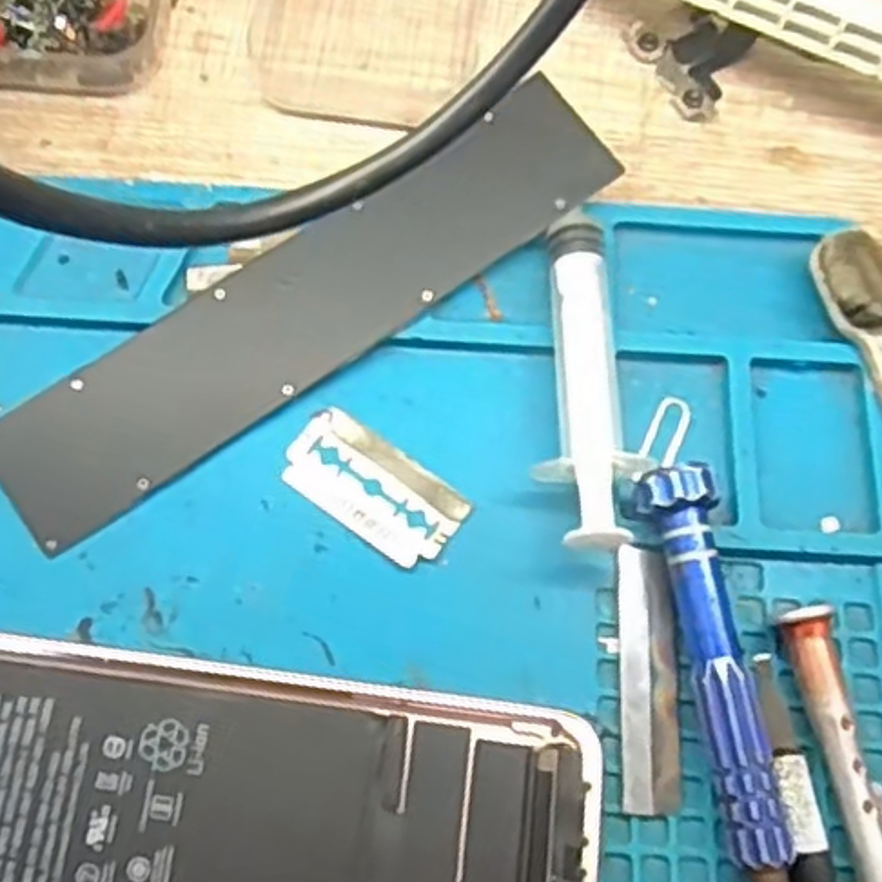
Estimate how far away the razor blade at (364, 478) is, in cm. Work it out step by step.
Edge pixels: (296, 437), (447, 544)
True size ~ 4.3 cm
Size in pixels = sqrt((447 - 296)**2 + (544 - 437)**2) = 185 px
Focal length ~ 1020 px
Distance = focal length * true size / size in pixels = 1020 * 4.3 / 185 = 23.7 cm
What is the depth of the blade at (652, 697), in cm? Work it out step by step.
Edge pixels: (643, 546), (652, 817)
True size ~ 5.9 cm
Size in pixels = sqrt((652 - 643)**2 + (817 - 546)**2) = 271 px
Distance = focal length * true size / size in pixels = 1020 * 5.9 / 271 = 22.2 cm
